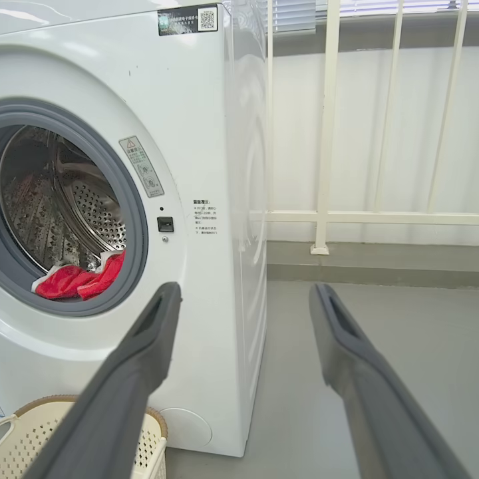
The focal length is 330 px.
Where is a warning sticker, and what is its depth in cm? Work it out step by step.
Pixel: (130, 144)
Edge pixels: (127, 138), (158, 196)
Span in the image = sqrt((158 - 127)**2 + (196 - 138)**2) = 66 px
Real span ~ 8.2 cm
Distance from the camera = focal length * real span / span in the image = 330 * 8.2 / 66 = 41.0 cm
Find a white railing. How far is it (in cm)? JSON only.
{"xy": [324, 213], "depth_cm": 119.5}
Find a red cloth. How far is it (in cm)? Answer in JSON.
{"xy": [67, 281], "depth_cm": 56.2}
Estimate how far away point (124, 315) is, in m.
0.52
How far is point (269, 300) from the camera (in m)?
1.07
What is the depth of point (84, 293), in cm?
53.7
